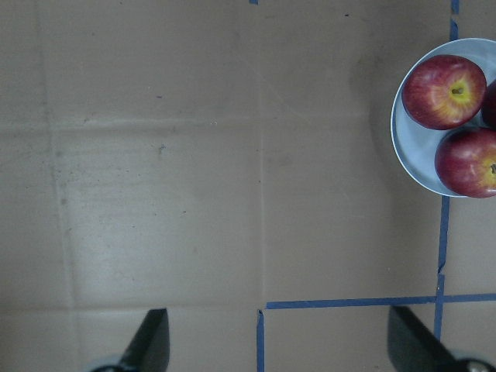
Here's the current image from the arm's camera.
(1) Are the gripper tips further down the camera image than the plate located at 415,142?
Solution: yes
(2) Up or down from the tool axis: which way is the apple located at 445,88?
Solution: up
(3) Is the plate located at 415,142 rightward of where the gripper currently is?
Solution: yes
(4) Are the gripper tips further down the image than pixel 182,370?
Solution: no
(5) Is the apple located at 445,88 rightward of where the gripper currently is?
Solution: yes
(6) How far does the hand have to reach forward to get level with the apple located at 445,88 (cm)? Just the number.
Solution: 22.4
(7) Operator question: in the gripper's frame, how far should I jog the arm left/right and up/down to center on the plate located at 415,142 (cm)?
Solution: right by 19.0, up by 8.2
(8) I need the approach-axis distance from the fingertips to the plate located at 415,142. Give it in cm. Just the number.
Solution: 29.3
